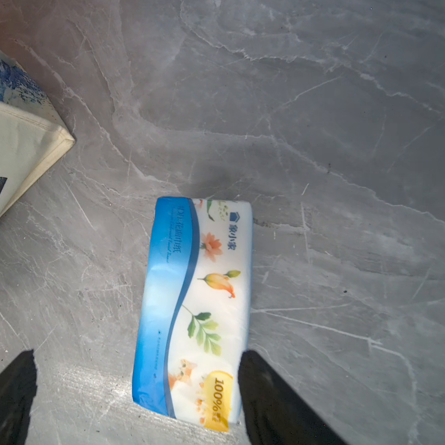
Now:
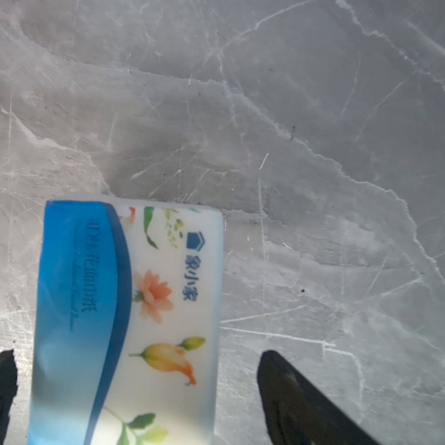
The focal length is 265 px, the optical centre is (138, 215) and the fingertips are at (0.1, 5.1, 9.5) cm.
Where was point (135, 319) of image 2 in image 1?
[201, 258]
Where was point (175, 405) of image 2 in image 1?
[222, 309]
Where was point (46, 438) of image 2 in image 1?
[150, 320]
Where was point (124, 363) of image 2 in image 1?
[194, 282]
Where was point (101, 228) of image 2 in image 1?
[185, 209]
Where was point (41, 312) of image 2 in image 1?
[152, 252]
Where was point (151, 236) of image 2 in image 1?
[210, 214]
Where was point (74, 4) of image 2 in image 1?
[171, 97]
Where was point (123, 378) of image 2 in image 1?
[193, 291]
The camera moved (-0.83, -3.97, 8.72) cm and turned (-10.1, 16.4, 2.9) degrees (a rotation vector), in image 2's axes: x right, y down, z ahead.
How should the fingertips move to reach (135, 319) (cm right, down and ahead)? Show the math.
Same point in image 1: (201, 258)
Lens distortion: small
Corrected for the turn = (201, 258) rotated by (10.1, -16.4, -2.9) degrees = (124, 209)
Disparity in y = 209 - 319 = -110 px
Pixels from centre = 209 - 215 = -6 px
Depth = (focal length * move down - pixels from centre * move ahead) / disparity = (265 * (-3.97) - (-6) * 8.72) / (-110) = (-1052.05 - (-52.32)) / (-110) = -999.73 / (-110) = 9.1 cm
Right of the camera ≈ -0.1 cm
Down from the camera ≈ 3.3 cm
From the fingertips = (right, down, depth) - fingertips = (-0.1, 3.3, 9.1) - (0.1, 5.1, 9.5) = (-0.2, -1.8, -0.4) cm
Would the fingertips close on that exact spot? maybe
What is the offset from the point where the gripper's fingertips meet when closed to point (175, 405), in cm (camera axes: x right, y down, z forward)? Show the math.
Same point in image 1: (222, 309)
Lens distortion: small
Corrected for the turn = (222, 309) rotated by (10.1, -16.4, -2.9) degrees = (145, 254)
Disparity in y = 254 - 405 = -151 px
Pixels from centre = 254 - 215 = 39 px
Depth = (focal length * move down - pixels from centre * move ahead) / disparity = (265 * (-3.97) - 39 * 8.72) / (-151) = (-1052.05 - 340.08) / (-151) = -1392.13 / (-151) = 9.2 cm
Right of the camera ≈ 1.3 cm
Down from the camera ≈ 6.2 cm
From the fingertips = (right, down, depth) - fingertips = (1.3, 6.2, 9.2) - (0.1, 5.1, 9.5) = (1.2, 1.1, -0.3) cm
Would the fingertips close on that exact spot? yes
